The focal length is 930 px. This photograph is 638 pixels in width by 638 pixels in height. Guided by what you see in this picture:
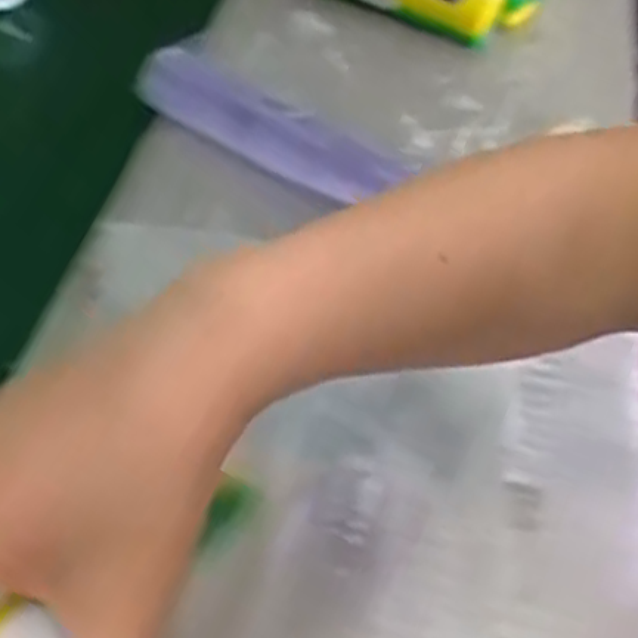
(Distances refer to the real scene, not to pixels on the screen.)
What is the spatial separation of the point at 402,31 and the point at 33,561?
58.8 cm

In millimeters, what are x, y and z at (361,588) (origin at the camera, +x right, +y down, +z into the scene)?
(19, 121, 420)

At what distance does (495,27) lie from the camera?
72.2 centimetres

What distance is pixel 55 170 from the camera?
803 mm

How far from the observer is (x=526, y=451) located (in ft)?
1.545

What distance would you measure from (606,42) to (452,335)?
48.0 centimetres

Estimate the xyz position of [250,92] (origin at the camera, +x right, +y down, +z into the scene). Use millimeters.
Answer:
(-46, -151, 616)

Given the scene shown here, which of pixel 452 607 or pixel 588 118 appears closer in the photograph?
pixel 452 607

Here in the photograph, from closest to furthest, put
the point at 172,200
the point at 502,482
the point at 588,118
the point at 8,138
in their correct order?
1. the point at 502,482
2. the point at 172,200
3. the point at 588,118
4. the point at 8,138

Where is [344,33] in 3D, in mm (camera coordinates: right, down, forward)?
(22, -239, 771)

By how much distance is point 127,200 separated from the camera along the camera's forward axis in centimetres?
63.9

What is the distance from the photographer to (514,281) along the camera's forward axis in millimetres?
316

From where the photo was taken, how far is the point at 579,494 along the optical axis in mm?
452

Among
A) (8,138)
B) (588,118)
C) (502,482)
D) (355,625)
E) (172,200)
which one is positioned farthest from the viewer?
(8,138)

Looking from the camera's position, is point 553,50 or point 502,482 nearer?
point 502,482

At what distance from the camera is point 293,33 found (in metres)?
0.645

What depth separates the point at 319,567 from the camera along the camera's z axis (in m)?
0.425

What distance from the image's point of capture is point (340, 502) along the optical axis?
1.462ft

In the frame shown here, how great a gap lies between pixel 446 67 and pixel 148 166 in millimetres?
242

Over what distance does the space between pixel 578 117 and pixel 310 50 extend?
8.61 inches

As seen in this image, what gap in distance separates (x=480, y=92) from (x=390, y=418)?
32.7 centimetres

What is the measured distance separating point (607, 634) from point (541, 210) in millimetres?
204

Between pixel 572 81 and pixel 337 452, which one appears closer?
pixel 337 452
